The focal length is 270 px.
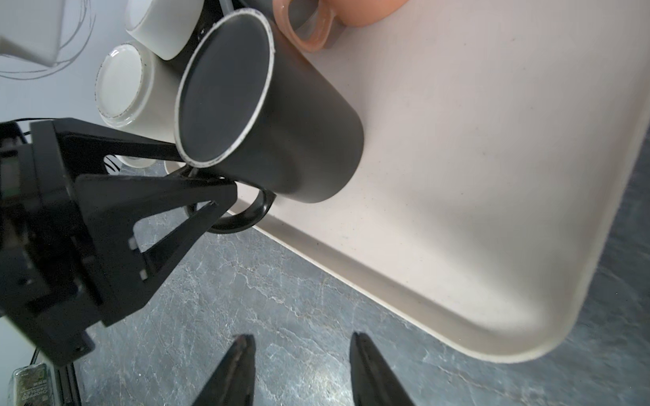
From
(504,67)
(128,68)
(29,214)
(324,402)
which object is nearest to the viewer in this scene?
(29,214)

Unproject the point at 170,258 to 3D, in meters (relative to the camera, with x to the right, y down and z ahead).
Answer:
(-0.083, 0.027, 0.136)

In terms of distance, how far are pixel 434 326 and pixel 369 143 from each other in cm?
11.1

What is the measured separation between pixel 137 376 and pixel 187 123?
319mm

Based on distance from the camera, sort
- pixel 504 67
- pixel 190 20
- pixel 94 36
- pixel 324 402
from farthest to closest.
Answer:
pixel 94 36 > pixel 190 20 > pixel 324 402 > pixel 504 67

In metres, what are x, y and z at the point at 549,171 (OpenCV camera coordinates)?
(0.107, -0.015, 0.138)

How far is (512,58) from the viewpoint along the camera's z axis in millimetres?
152

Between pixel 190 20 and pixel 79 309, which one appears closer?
pixel 79 309

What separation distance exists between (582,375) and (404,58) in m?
0.18

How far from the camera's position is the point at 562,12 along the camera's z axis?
0.472 ft

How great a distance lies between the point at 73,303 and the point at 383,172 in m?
0.17

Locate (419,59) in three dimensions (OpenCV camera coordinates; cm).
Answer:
(6.1, -8.9, 17.9)

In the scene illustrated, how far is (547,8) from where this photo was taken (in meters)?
0.15

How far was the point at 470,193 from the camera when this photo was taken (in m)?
0.15

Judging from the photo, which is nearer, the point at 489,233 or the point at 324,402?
the point at 489,233

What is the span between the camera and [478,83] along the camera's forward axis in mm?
159

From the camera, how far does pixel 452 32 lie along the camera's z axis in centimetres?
17.1

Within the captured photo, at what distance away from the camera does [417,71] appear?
0.18m

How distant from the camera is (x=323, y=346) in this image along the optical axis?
0.617ft

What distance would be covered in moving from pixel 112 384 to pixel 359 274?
37.8cm

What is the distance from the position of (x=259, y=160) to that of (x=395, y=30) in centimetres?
14.1

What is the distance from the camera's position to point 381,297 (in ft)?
0.52

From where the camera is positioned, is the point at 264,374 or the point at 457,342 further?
the point at 264,374
